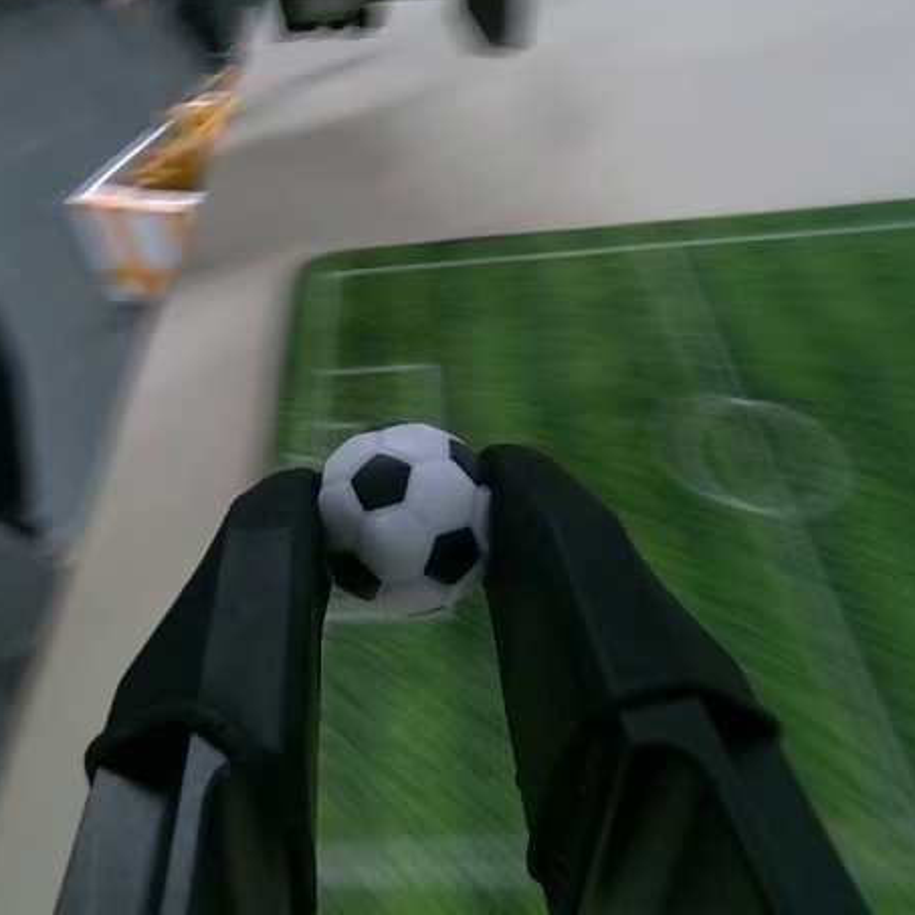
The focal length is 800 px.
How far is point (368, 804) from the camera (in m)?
0.140
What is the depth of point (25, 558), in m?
0.362
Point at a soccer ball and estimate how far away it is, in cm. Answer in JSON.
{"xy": [404, 516], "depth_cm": 8.6}
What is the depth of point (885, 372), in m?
0.195
